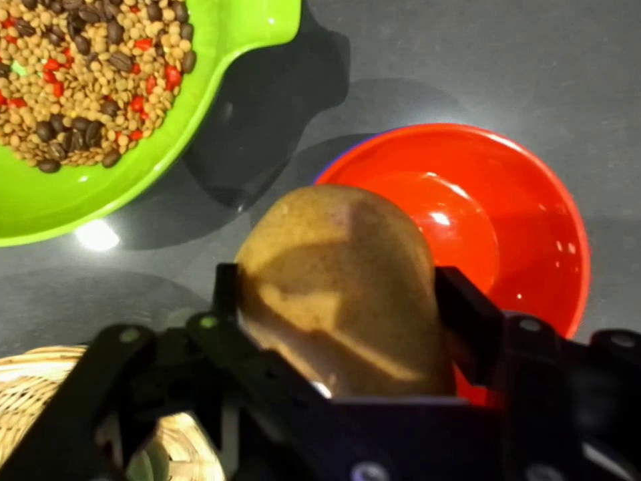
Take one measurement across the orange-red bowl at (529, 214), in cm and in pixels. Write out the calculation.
Physical span ≈ 11.8 cm
Opposite edges: (376, 136), (590, 280)
Apparent span = √((590 - 376)² + (280 - 136)²) = 258 px
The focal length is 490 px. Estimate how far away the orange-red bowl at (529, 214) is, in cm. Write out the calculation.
Depth = focal length · physical span / apparent span = 490 · 11.8 / 258 = 22.4 cm
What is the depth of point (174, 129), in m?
0.214
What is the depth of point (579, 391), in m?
0.114
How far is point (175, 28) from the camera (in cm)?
23.5
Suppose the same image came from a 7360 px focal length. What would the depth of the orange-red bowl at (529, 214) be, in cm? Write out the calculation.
Depth = focal length · physical span / apparent span = 7360 · 11.8 / 258 = 336.6 cm
